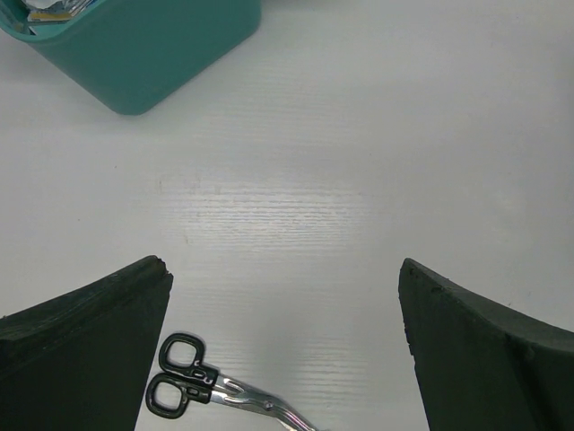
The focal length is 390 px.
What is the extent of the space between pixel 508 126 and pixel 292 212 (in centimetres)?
19.2

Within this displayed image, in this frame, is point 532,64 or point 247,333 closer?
point 247,333

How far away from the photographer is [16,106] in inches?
12.62

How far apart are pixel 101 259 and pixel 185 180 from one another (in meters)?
0.09

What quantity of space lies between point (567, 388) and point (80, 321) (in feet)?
0.31

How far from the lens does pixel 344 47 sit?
32.5 cm

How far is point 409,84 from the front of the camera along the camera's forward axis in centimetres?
32.1

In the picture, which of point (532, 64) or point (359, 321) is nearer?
point (359, 321)

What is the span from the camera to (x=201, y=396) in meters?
0.29

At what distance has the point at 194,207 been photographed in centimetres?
31.0

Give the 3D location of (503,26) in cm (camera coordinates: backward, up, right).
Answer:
(-32.6, 16.1, 18.4)

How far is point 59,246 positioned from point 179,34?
0.19 meters

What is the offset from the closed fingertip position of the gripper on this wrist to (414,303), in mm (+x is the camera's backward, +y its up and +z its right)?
(22, -11, 44)

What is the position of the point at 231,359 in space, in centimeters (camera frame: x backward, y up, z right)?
(-29.6, -11.0, -4.2)

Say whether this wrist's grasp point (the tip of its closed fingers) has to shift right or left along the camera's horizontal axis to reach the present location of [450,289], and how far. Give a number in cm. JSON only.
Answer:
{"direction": "right", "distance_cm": 4.7}

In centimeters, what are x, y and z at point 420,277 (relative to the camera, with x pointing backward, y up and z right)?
(-12.2, -2.0, 4.2)

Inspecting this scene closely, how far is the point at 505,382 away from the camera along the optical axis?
0.07 metres

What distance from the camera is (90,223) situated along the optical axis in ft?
1.01

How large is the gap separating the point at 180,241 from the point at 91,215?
0.07 metres

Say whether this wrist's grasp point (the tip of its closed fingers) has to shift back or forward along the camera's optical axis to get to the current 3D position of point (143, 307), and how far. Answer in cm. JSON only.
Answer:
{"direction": "back", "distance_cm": 2.4}

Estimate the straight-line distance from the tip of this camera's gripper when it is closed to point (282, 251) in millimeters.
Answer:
156

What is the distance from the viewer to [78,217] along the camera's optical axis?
0.31 metres

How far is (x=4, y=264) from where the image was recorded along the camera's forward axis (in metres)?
0.30

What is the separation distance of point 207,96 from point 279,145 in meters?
0.07
